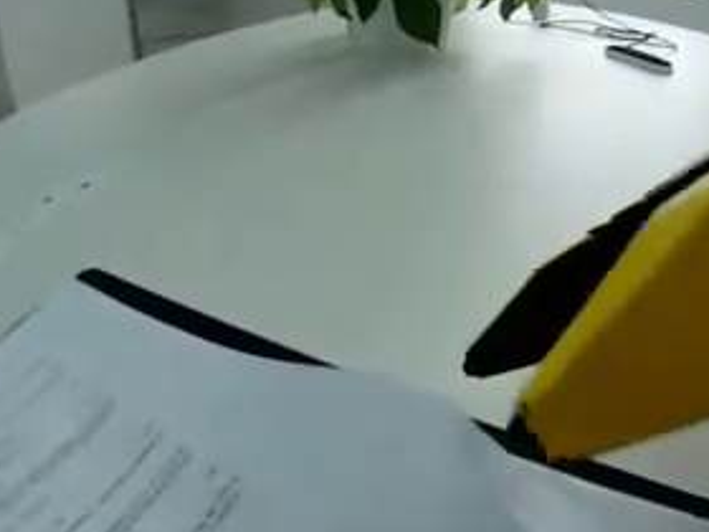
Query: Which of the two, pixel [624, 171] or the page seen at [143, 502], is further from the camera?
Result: Pixel [624, 171].
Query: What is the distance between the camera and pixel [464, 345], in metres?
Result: Approximately 0.199 m.
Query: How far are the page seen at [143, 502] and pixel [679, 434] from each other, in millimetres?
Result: Approximately 178 mm.
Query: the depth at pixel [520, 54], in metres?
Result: Approximately 0.680 m.
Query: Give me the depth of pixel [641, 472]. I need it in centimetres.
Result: Approximately 14.0 cm.
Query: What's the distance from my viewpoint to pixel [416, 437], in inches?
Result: Approximately 6.0 in.
